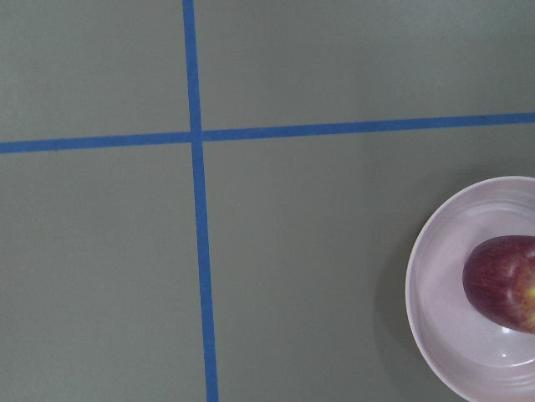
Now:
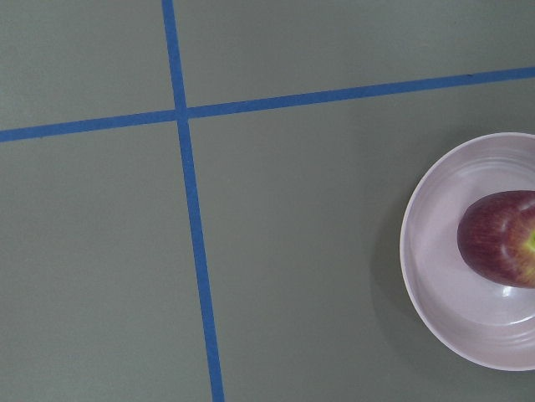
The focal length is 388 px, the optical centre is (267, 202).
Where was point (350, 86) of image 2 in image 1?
[365, 119]
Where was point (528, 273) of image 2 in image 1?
[533, 320]
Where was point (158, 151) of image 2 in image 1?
[171, 171]
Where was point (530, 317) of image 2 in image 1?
[530, 361]
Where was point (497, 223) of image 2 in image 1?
[504, 268]
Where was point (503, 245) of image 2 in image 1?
[509, 291]
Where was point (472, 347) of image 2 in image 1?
[472, 388]
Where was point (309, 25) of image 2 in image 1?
[328, 57]
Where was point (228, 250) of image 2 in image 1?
[234, 275]
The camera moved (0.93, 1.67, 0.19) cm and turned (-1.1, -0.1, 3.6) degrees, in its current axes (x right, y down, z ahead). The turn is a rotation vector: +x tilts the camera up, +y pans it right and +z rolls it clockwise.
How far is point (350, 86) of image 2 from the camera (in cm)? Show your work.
Match in image 1: (365, 119)
Lens distortion: small
Corrected for the turn = (365, 119) rotated by (1.1, 0.1, -3.6) degrees = (360, 105)
Disparity in y = 105 - 86 = 19 px
Pixels from centre = 105 - 202 = -97 px
Depth = (focal length · move down - pixels from centre · move ahead) / disparity = (388 · 1.67 - (-97) · 0.19) / 19 = (647.96 - (-18.43)) / 19 = 666.39 / 19 = 35.1 cm
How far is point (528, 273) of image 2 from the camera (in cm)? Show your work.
Match in image 1: (533, 320)
Lens distortion: small
Corrected for the turn = (533, 320) rotated by (1.1, 0.1, -3.6) degrees = (539, 295)
Disparity in y = 295 - 273 = 22 px
Pixels from centre = 295 - 202 = 93 px
Depth = (focal length · move down - pixels from centre · move ahead) / disparity = (388 · 1.67 - 93 · 0.19) / 22 = (647.96 - 17.67) / 22 = 630.29 / 22 = 28.6 cm
